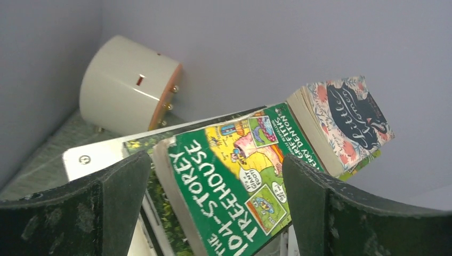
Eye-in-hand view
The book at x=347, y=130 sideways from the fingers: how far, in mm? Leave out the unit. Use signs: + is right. 186
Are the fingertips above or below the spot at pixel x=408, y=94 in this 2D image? below
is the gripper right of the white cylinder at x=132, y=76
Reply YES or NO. YES
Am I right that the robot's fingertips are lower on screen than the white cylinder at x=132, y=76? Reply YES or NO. YES
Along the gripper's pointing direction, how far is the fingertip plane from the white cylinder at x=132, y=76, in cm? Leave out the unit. 33.6
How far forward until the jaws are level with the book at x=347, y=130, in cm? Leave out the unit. 13.4
